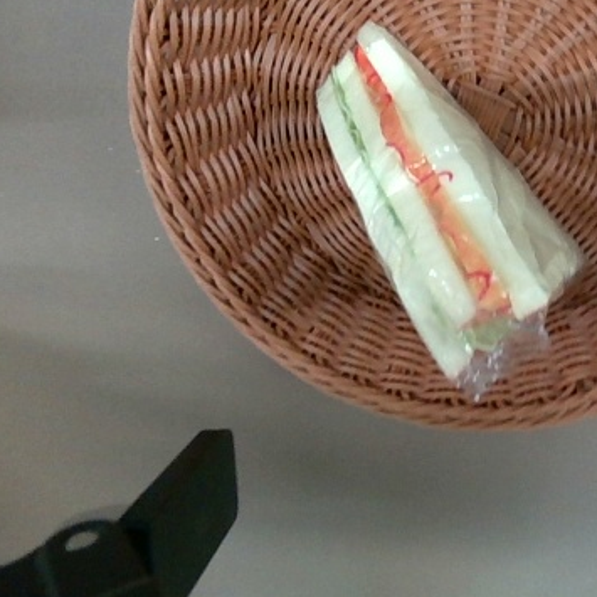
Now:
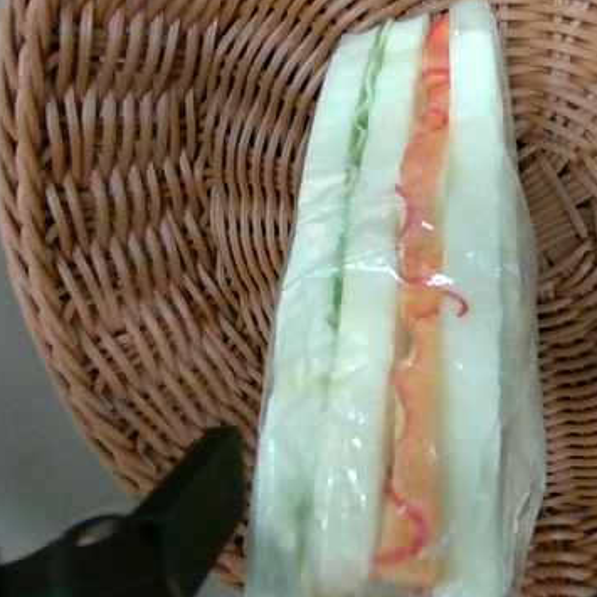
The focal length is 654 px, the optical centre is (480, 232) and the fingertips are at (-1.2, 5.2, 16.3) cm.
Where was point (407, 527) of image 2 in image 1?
[479, 280]
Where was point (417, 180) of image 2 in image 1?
[393, 133]
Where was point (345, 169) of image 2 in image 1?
[359, 154]
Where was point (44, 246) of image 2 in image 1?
[216, 263]
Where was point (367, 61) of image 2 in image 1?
[335, 96]
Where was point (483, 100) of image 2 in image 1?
[400, 73]
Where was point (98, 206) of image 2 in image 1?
[227, 233]
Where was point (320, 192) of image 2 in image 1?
[355, 173]
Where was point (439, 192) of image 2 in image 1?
[406, 131]
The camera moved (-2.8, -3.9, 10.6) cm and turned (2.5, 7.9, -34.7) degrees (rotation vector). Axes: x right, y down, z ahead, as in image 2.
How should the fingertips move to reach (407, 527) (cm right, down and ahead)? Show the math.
Same point in image 1: (479, 280)
Lens distortion: small
With the camera's turn undone = (479, 280) rotated by (-2.5, -7.9, 34.7) degrees = (357, 272)
Parallax in y = 272 - 527 = -255 px
Pixels from centre = 272 - 232 = 40 px
Depth = (focal length * move down - pixels from centre * move ahead) / parallax = (654 * (-3.9) - 40 * 10.6) / (-255) = (-2550.6 - 424) / (-255) = -2974.6 / (-255) = 11.7 cm
Right of the camera = (x - centre x) * depth / focal length = (407 - 480) * 11.7 / 654 = -1.3 cm
Down from the camera = (y - centre y) * depth / focal length = (527 - 232) * 11.7 / 654 = 5.3 cm
From the fingertips = (right, down, depth) - fingertips = (-1.3, 5.3, 11.7) - (-1.2, 5.2, 16.3) = (-0.1, 0.1, -4.6) cm
Between the fingers? maybe
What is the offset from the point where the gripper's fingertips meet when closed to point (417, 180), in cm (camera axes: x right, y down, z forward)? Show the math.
Same point in image 1: (393, 133)
Lens distortion: small
With the camera's turn undone = (393, 133) rotated by (-2.5, -7.9, 34.7) degrees = (371, 100)
Parallax in y = 100 - 180 = -80 px
Pixels from centre = 100 - 232 = -132 px
Depth = (focal length * move down - pixels from centre * move ahead) / parallax = (654 * (-3.9) - (-132) * 10.6) / (-80) = (-2550.6 - (-1399.2)) / (-80) = -1151.4 / (-80) = 14.4 cm
Right of the camera = (x - centre x) * depth / focal length = (417 - 480) * 14.4 / 654 = -1.4 cm
Down from the camera = (y - centre y) * depth / focal length = (180 - 232) * 14.4 / 654 = -1.1 cm
From the fingertips = (right, down, depth) - fingertips = (-1.4, -1.1, 14.4) - (-1.2, 5.2, 16.3) = (-0.2, -6.3, -1.9) cm
Between the fingers? no
